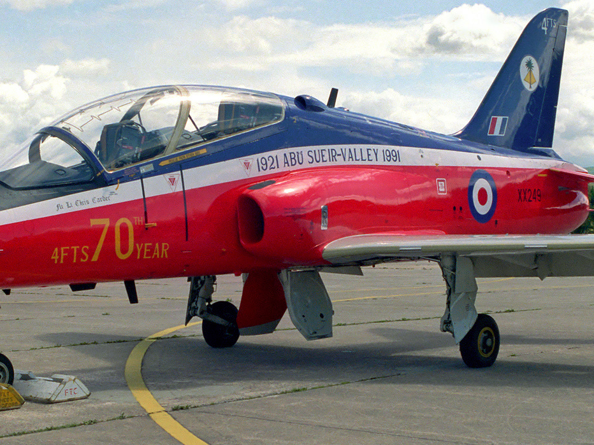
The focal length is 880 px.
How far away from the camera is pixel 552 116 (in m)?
15.0

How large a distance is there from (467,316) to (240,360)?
2.83 metres

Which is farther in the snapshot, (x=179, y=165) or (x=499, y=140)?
(x=499, y=140)

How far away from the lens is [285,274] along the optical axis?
10.8m

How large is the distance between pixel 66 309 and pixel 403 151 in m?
9.04

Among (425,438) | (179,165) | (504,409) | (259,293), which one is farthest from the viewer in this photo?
(259,293)

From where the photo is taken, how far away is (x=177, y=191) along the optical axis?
9063 millimetres

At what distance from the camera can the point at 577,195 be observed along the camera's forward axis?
45.4 feet

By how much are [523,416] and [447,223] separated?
14.8ft

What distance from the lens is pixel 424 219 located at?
36.9ft

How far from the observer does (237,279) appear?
27.6m

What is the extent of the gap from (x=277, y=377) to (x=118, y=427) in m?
2.83

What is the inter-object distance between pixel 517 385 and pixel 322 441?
323 cm

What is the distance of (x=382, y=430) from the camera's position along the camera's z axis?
6862 millimetres

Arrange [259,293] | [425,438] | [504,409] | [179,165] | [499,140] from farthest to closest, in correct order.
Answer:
[499,140], [259,293], [179,165], [504,409], [425,438]

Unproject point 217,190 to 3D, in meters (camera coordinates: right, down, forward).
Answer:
(-0.85, -0.35, 9.43)

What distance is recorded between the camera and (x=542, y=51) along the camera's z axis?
49.1ft

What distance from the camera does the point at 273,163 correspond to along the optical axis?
32.8ft

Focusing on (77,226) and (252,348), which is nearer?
(77,226)

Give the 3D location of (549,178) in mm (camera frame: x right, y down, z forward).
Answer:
(3860, -674, 13512)

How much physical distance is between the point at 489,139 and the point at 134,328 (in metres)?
6.56

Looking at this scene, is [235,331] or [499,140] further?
[499,140]

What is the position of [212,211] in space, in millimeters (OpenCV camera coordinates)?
(-902, -123, 9372)
